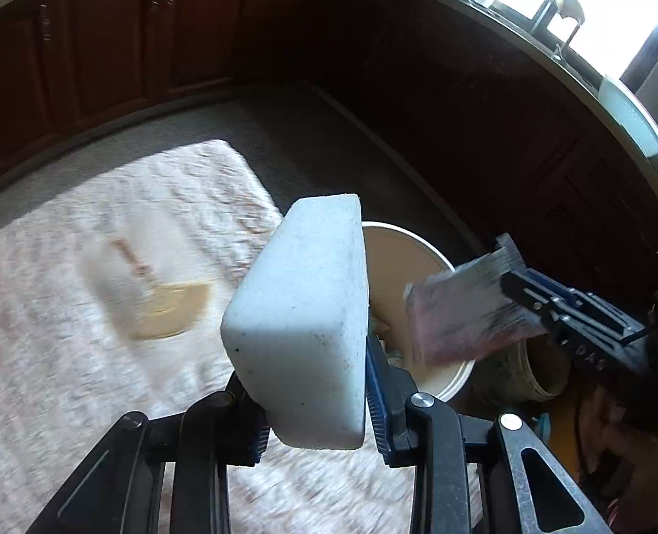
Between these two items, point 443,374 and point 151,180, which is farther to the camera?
point 443,374

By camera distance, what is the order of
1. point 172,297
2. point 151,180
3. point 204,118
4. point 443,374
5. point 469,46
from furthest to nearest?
point 204,118, point 469,46, point 443,374, point 151,180, point 172,297

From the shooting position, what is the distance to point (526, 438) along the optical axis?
0.183ft

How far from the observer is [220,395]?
0.253 feet

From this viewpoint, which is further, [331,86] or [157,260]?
[331,86]

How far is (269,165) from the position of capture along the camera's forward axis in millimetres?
1089

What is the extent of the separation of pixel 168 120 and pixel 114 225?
1.171 metres

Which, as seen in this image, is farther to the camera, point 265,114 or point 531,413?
point 265,114

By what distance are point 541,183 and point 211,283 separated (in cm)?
105.7

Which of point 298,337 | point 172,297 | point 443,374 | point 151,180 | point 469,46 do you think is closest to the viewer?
point 298,337

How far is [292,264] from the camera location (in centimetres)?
7.9

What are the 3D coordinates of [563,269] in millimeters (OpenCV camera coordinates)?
(862, 3, 858)

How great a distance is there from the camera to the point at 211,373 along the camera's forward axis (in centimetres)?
18.8

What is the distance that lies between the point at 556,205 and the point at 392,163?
753mm

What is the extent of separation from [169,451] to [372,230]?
0.396 m

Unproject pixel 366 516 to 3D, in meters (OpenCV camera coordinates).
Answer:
(0.025, 0.155, 0.139)

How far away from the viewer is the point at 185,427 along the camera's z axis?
62 mm

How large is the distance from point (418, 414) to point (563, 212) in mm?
1084

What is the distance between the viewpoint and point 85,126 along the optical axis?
2.651 ft

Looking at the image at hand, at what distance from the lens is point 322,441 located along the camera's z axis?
0.084m

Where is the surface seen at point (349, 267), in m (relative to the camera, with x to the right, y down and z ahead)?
(0.005, 0.000, 0.079)

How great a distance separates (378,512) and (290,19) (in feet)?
5.159

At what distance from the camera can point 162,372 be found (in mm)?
178
